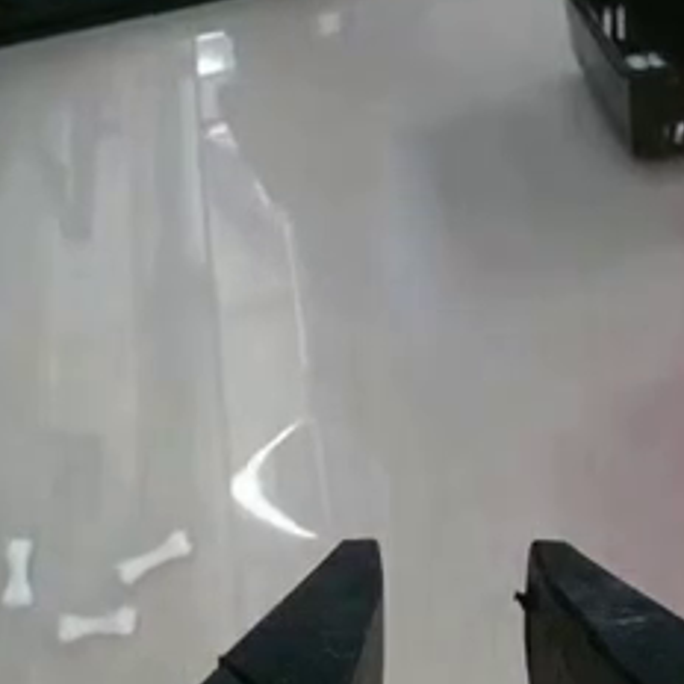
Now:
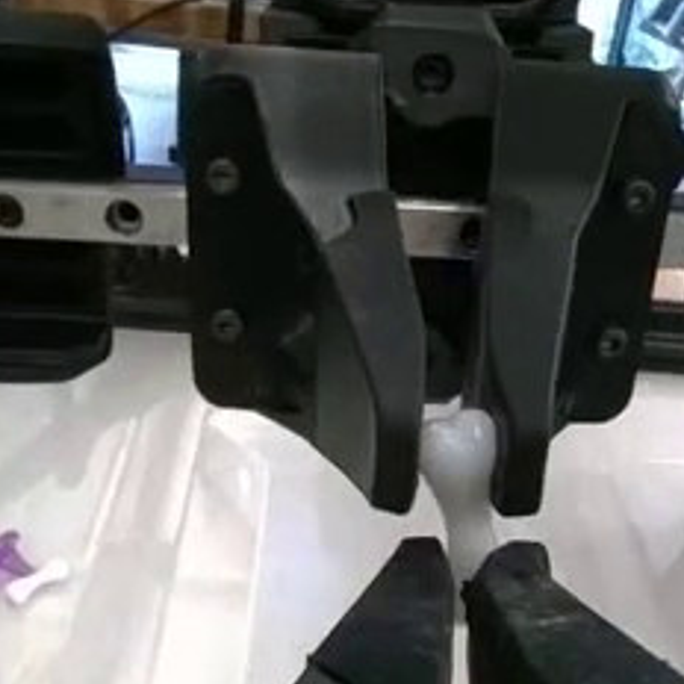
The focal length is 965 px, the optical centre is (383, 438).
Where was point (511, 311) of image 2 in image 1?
moved
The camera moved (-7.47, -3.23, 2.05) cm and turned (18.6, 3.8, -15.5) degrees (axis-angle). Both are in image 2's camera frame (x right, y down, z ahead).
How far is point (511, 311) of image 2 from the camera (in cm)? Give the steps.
Match in image 1: it moved, so can't triangulate
Estimated depth ≈ 11.9 cm
